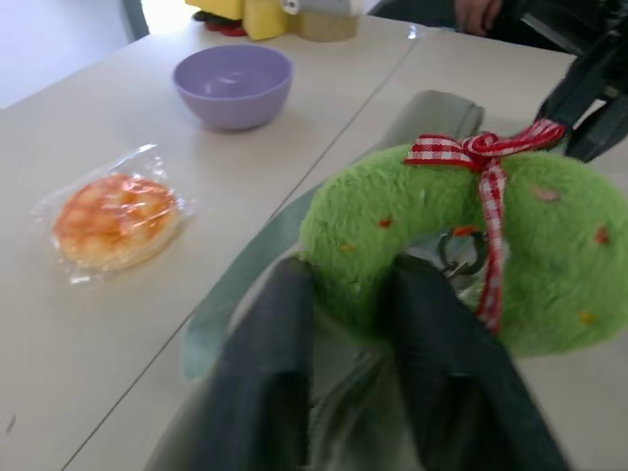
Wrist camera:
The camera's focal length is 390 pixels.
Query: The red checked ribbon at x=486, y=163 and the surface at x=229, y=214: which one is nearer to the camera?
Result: The red checked ribbon at x=486, y=163
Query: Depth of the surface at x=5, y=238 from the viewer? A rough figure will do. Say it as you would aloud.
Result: Three hundred twenty-seven millimetres
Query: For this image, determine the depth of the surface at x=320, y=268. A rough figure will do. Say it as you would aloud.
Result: Ninety millimetres
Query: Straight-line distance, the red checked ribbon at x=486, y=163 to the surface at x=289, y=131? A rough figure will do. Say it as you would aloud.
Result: Three hundred sixty-seven millimetres
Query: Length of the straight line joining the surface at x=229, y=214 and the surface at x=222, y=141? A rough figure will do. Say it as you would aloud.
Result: One hundred eleven millimetres
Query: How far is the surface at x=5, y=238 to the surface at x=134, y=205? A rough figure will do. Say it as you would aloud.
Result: One hundred twenty-six millimetres
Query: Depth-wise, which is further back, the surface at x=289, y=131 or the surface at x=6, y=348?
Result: The surface at x=289, y=131
